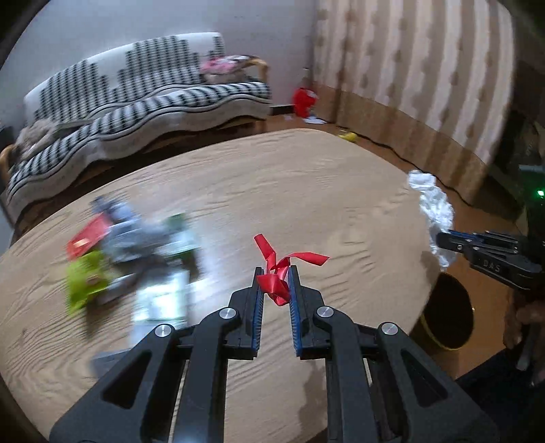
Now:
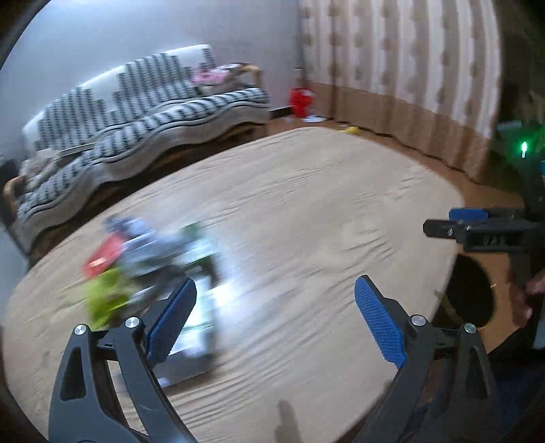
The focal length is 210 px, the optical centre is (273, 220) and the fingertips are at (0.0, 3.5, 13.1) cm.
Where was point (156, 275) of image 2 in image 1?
[137, 264]
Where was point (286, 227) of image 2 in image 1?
[272, 228]
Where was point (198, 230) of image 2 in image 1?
[183, 221]
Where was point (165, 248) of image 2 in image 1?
[147, 237]
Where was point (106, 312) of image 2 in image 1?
[84, 296]
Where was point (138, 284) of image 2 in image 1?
[118, 270]
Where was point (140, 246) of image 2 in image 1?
[123, 233]
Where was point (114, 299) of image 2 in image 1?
[93, 283]
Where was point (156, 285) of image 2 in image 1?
[136, 273]
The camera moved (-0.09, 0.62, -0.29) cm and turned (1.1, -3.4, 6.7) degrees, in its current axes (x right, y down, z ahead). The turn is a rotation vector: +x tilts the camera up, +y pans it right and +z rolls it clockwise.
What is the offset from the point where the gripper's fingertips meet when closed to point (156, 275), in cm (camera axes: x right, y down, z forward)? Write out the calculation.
Match in image 1: (137, 264)
Lens distortion: too large to triangulate
Depth by eye ≈ 21.7 cm
Right of the camera ≈ -14.0 cm
Down from the camera ≈ 6.6 cm
From the fingertips = (right, down, depth) − fingertips = (-14.0, 6.6, 21.7) − (0.0, 3.5, 13.1) = (-14.0, 3.1, 8.6) cm
Would closing now pinch that exact spot? no
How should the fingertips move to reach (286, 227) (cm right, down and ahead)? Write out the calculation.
Match in image 1: (272, 228)
Lens distortion: small
Corrected for the turn = (272, 228) rotated by (-1.1, 3.4, -6.7) degrees = (286, 231)
Shift in y = 231 − 227 = 4 px, too small to triangulate
Depth by eye ≈ 29.3 cm
Right of the camera = (x − centre x) × depth ÷ focal length = (286 − 273) × 29.3 ÷ 210 = 1.8 cm
Down from the camera = (y − centre y) × depth ÷ focal length = (227 − 220) × 29.3 ÷ 210 = 1.0 cm
From the fingertips = (right, down, depth) − fingertips = (1.8, 1.0, 29.3) − (0.0, 3.5, 13.1) = (1.8, -2.5, 16.2) cm
Would closing now pinch that exact spot? no
